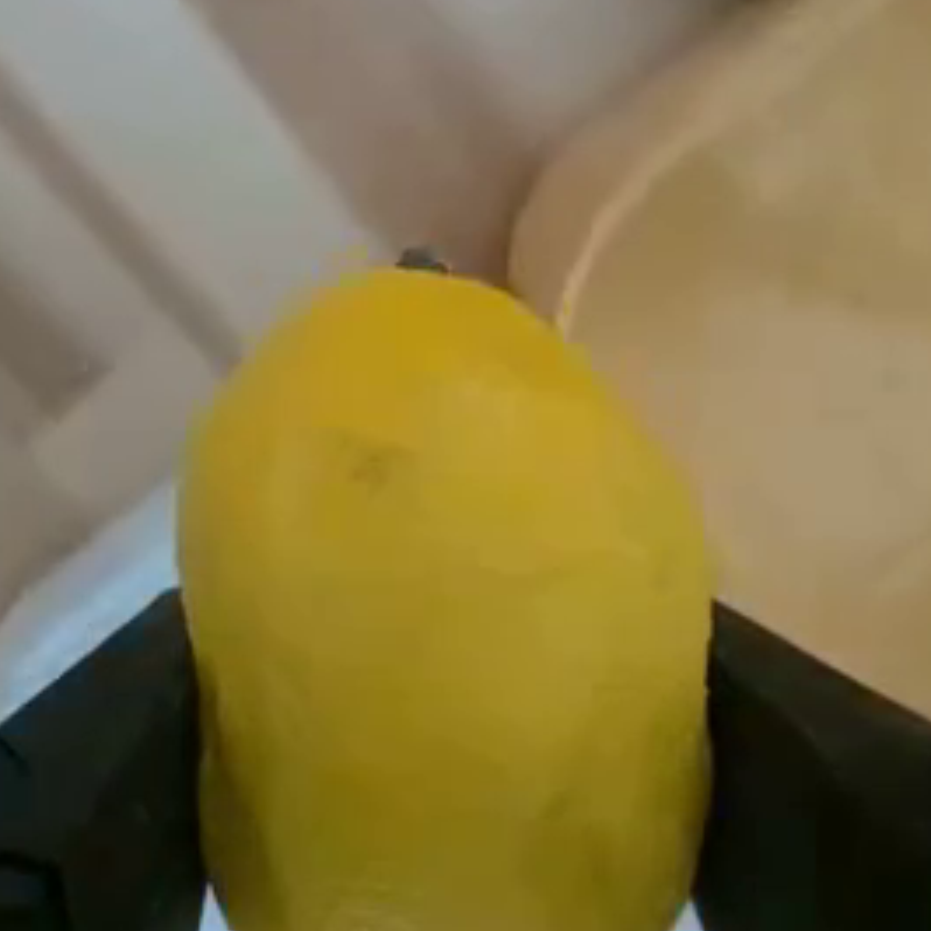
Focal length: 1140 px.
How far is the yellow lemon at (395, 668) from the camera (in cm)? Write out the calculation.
Actual span: about 4.0 cm
Opposite edges: (197, 668), (705, 668)
Apparent span = 705 - 197 = 508 px
Depth = focal length * actual span / apparent span = 1140 * 4.0 / 508 = 9.0 cm
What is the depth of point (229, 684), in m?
0.089
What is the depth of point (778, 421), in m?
0.261
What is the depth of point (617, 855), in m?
0.087
